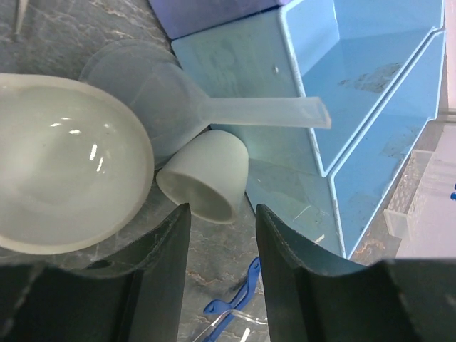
Prompt: How far away along the pointing direction is the blue plastic tray located at (340, 51) from the gripper fingertips?
Response: about 14.1 cm

Prompt: Does the tiny white cup lie closer than 2 cm to the tips of the claw?
Response: no

Prompt: The blue plastic tray located at (340, 51) is on the left or the right of the end effector?
Response: right

